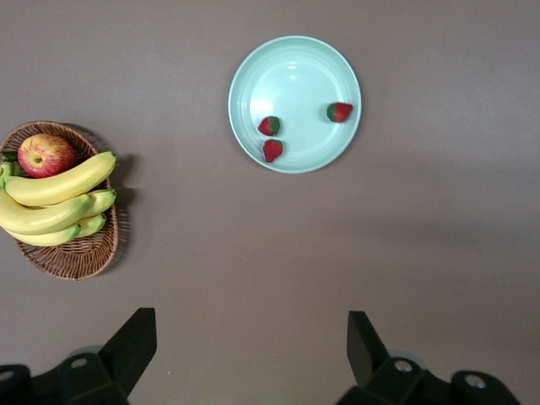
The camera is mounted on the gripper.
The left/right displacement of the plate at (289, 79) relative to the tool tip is 3.6 cm to the right.
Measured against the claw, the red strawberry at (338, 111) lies right.
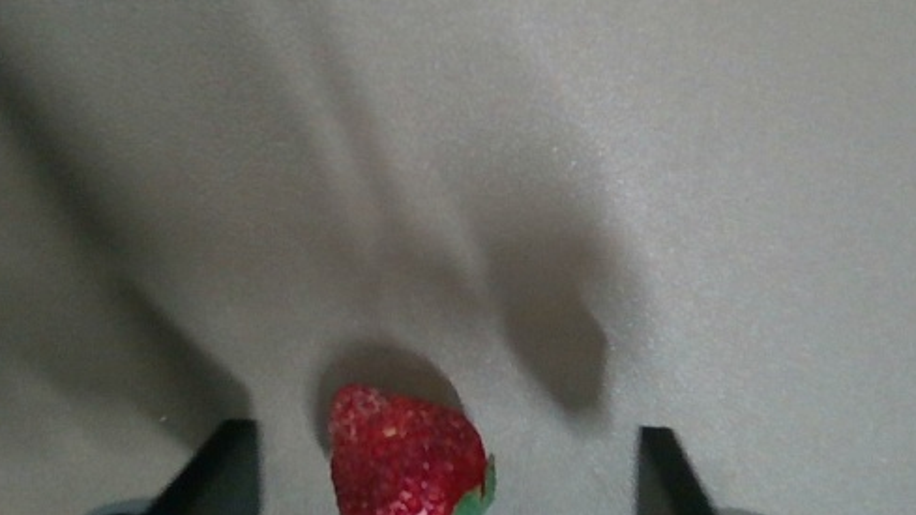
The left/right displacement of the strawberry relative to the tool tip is 0.5 cm to the left.
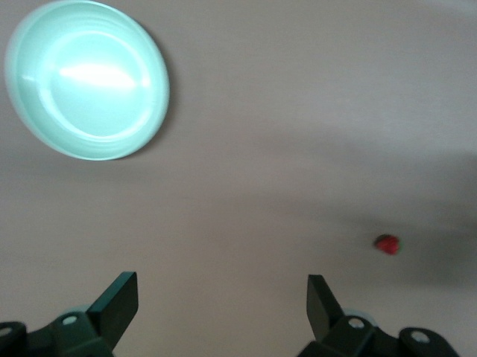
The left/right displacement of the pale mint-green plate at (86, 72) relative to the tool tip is 19.8 cm to the left.
